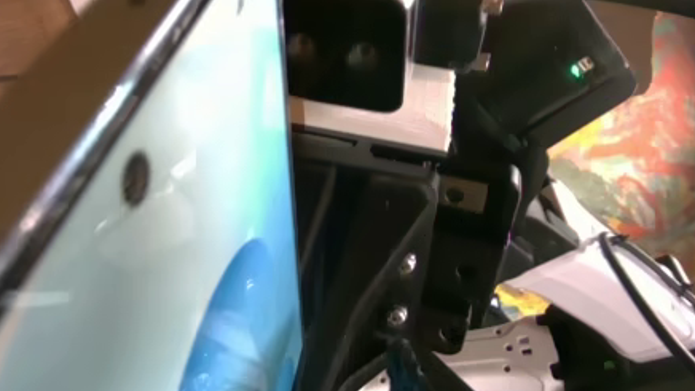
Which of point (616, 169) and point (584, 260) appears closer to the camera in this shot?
point (584, 260)

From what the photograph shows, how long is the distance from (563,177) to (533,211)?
8.635 ft

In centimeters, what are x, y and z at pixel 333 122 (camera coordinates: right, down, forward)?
(-0.5, -2.5, 17.3)

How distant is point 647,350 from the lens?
0.401 m

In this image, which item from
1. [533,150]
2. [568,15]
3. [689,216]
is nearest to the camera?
[568,15]

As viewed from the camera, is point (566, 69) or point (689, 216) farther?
point (689, 216)

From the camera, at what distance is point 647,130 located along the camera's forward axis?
258.6 cm

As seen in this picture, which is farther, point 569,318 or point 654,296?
point 569,318

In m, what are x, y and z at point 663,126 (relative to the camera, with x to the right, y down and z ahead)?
(1.490, -0.329, 2.575)

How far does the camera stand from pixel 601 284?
336 mm

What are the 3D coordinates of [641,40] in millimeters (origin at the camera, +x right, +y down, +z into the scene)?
(471, -251, 869)

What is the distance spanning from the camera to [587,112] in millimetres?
223

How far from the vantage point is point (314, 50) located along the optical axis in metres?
0.145

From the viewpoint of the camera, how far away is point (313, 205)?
0.504ft

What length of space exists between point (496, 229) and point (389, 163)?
0.047 m

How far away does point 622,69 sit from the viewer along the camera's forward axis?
0.679ft

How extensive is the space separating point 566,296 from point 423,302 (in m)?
0.186

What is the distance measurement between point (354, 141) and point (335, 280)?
0.181 feet

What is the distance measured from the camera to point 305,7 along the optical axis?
5.31 inches

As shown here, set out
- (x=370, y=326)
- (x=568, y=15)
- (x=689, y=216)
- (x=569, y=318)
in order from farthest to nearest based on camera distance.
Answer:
(x=689, y=216) → (x=569, y=318) → (x=568, y=15) → (x=370, y=326)

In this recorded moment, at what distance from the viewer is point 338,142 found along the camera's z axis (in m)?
0.174

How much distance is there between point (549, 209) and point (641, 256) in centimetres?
11.1

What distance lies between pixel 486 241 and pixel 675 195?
3028 millimetres
